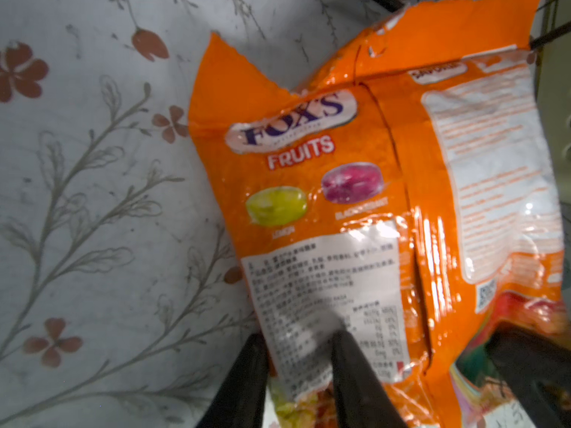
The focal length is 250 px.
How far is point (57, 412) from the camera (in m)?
0.08
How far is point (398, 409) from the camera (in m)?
0.09
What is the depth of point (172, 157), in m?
0.09
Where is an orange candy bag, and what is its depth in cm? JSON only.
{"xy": [383, 179], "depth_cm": 7.5}
